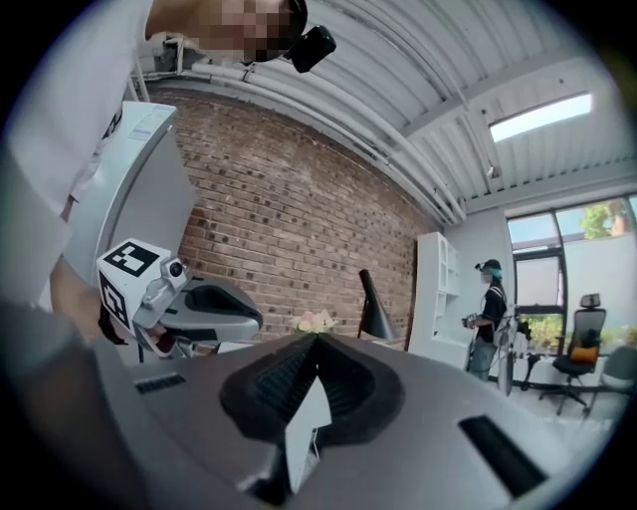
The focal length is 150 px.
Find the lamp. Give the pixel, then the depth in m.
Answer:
[374,311], 0.522 m

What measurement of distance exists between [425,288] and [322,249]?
49.82 inches

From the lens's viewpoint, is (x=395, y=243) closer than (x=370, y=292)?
No

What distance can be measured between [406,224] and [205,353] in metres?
2.19

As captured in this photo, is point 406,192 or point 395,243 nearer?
point 395,243

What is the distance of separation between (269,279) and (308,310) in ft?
1.09

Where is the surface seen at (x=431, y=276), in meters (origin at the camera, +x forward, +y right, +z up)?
(1.411, 1.219, -0.230)

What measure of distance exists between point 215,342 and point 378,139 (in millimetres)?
1688

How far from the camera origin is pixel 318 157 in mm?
1145

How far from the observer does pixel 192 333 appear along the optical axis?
0.359 ft

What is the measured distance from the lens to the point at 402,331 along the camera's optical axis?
1.46 meters

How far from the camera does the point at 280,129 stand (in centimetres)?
100.9

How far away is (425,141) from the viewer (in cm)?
131.3

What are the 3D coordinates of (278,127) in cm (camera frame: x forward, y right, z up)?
(100.3, -34.2, 106.4)

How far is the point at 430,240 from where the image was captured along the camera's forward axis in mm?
1496

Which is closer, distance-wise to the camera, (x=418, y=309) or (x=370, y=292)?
(x=370, y=292)

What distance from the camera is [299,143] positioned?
1076mm

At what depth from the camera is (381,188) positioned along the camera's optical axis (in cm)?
150.2
